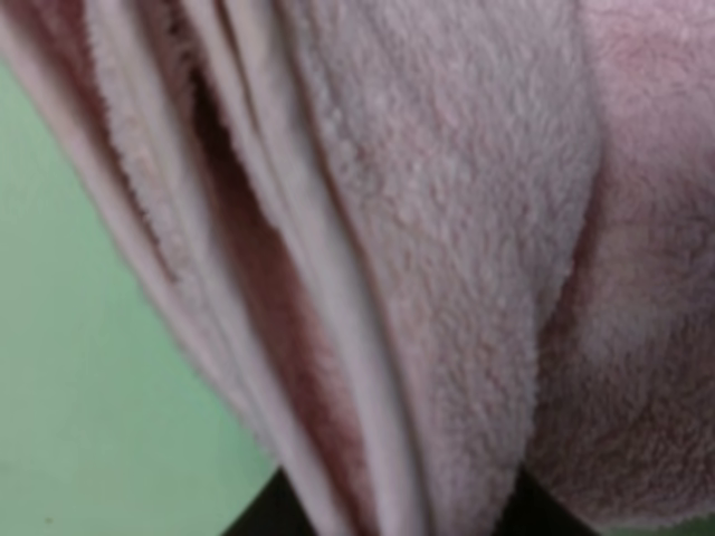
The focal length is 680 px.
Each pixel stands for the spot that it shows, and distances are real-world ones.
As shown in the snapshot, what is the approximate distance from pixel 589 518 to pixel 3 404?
152mm

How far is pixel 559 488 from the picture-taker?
0.466ft

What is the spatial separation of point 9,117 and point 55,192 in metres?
0.02

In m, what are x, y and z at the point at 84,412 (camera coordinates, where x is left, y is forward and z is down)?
(0.076, 0.186, 0.038)

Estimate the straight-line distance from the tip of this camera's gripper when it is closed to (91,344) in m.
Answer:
0.10

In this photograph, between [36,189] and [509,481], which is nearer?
[509,481]

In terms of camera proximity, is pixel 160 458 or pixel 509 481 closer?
pixel 509 481

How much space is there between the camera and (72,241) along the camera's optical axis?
0.569 ft

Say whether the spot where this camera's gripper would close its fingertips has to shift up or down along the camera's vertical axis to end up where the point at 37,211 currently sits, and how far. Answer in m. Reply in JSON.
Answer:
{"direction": "up", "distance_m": 0.045}

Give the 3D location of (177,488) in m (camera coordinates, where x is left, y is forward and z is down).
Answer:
(0.051, 0.189, 0.060)

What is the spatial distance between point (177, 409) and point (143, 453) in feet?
0.05

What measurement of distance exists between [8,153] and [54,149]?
0.01m

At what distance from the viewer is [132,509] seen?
191 mm

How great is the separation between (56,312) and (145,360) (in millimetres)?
26

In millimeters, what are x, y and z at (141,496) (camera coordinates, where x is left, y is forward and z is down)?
(62, 190, 62)

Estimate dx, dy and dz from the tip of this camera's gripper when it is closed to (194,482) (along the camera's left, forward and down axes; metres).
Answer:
(0.050, 0.064, 0.028)

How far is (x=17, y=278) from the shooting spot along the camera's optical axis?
17.7 centimetres

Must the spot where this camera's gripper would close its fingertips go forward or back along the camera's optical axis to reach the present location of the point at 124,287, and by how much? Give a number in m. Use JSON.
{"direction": "forward", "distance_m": 0.053}

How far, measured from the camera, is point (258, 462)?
7.38 inches

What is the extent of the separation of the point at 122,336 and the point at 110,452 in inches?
1.35

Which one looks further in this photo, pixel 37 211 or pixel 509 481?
pixel 37 211

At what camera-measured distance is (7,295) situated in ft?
0.58

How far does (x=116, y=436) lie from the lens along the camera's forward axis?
0.612 feet

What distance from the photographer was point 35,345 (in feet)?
0.60

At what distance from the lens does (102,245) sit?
6.85 inches
